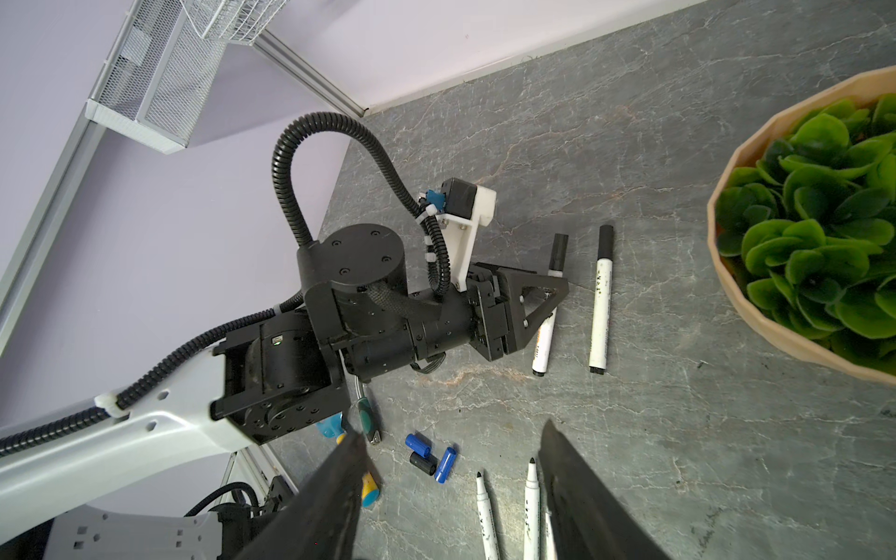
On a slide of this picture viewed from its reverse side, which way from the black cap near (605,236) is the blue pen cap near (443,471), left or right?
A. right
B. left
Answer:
A.
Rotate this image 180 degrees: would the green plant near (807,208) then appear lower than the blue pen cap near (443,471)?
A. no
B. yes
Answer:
B.
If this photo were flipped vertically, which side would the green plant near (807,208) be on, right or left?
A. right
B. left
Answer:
A.
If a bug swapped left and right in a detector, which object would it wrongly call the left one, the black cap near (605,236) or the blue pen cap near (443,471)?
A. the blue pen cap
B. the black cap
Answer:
B.
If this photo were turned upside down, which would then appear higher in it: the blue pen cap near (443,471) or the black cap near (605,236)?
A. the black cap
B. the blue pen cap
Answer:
B.
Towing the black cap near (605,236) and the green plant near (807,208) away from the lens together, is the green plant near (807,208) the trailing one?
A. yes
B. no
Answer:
A.
